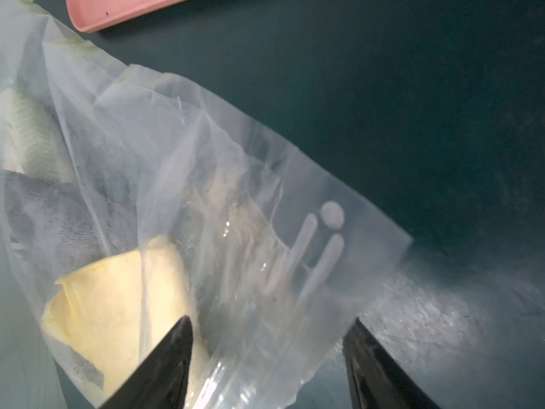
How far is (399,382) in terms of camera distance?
6.5 centimetres

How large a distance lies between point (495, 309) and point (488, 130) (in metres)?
0.076

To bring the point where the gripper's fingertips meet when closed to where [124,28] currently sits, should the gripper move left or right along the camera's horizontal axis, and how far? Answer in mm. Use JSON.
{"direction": "left", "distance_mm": 138}

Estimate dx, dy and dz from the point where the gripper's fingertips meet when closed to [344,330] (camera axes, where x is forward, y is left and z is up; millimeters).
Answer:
(55, -51, -25)

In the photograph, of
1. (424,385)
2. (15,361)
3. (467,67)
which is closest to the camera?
(467,67)

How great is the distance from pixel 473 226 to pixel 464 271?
0.069 ft

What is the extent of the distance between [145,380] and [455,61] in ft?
0.538

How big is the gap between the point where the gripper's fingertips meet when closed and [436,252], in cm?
9.5

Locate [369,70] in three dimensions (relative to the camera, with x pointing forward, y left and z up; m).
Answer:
(0.124, -0.050, 0.066)

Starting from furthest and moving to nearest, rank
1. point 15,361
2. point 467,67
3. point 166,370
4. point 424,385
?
point 15,361 > point 424,385 > point 467,67 > point 166,370

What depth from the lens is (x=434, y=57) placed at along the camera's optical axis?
0.363 feet

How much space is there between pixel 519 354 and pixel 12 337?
874mm

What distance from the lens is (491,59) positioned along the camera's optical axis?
102mm

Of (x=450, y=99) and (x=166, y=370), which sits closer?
(x=166, y=370)

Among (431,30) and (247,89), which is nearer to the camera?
(431,30)

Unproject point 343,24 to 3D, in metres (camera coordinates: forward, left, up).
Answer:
(0.126, -0.038, 0.091)

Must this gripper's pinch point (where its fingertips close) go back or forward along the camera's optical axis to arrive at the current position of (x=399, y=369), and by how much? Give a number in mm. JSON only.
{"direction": "back", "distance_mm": 25}

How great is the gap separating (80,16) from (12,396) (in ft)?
2.489

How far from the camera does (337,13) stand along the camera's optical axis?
12.7cm

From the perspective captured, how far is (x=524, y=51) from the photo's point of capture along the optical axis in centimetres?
9.7

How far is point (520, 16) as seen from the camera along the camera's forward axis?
0.316 ft

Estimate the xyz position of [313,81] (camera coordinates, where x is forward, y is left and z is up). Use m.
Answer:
(0.138, -0.024, 0.068)

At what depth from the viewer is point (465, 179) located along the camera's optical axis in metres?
0.111

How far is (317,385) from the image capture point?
16.4 cm

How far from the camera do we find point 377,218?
13.3 centimetres

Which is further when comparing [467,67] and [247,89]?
[247,89]

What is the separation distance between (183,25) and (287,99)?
11.3 cm
